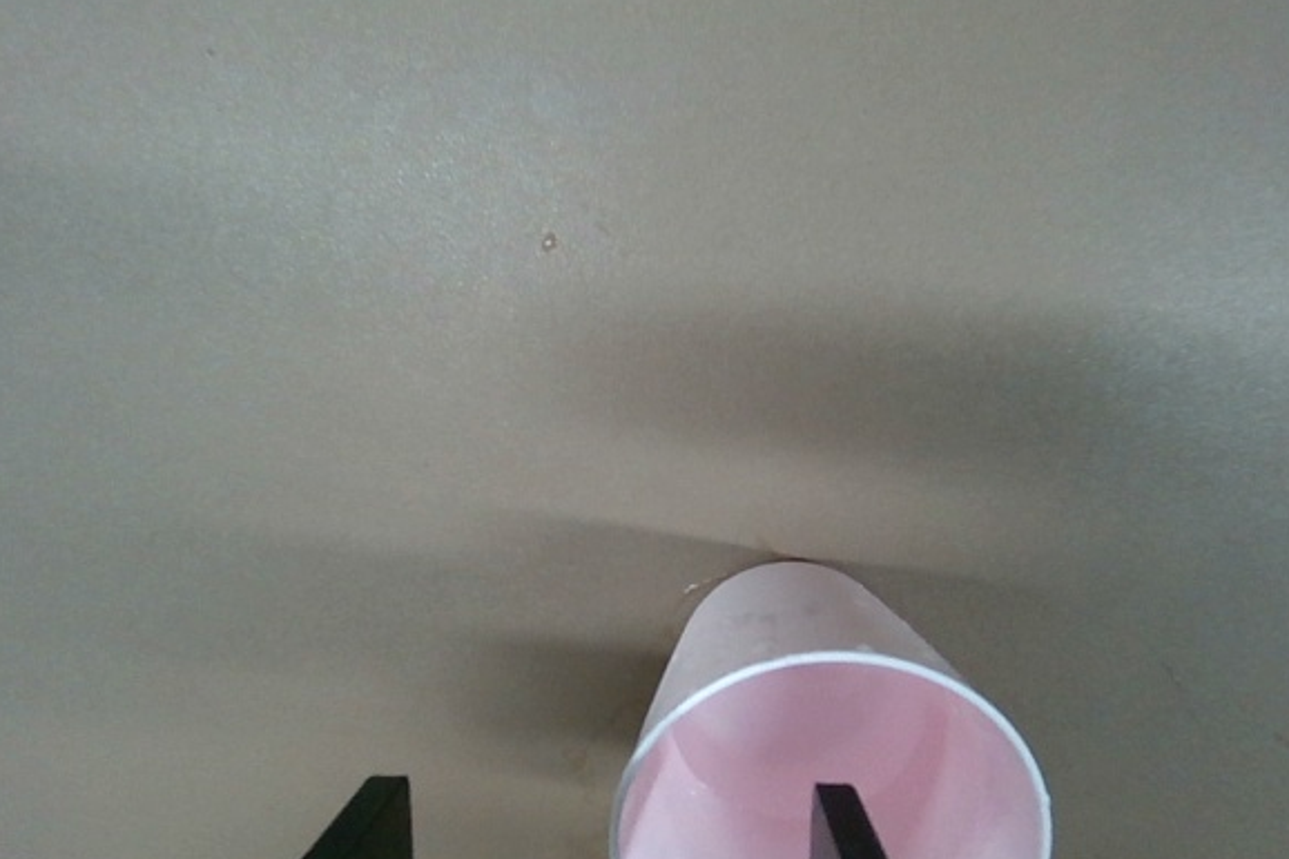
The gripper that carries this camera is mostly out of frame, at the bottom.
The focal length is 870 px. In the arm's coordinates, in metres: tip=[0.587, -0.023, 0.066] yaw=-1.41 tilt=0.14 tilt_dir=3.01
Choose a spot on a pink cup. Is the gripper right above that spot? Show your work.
Pink cup: at (799, 686)
Spot straight below the gripper: (610, 845)
Error right in the image ≈ 0.043 m
Error up in the image ≈ 0.003 m
Image right, in the arm's axes = (cos(yaw), sin(yaw)) = (cos(-1.41), sin(-1.41)) = (0.160, -0.987)
Image up, in the arm's axes = (-sin(yaw), cos(yaw)) = (0.987, 0.160)
Move = error right · image right + error up · image up = 0.043 · (0.160, -0.987) + 0.003 · (0.987, 0.160) = (0.010, -0.042) m
Goal = tip + move = (0.587, -0.023) + (0.010, -0.042) = (0.597, -0.065) m
Distance to move = √(0.010² + (-0.042)²) = 0.043 m
Lined up (within 0.02 m)? 0.043 ≥ 0.02, so no
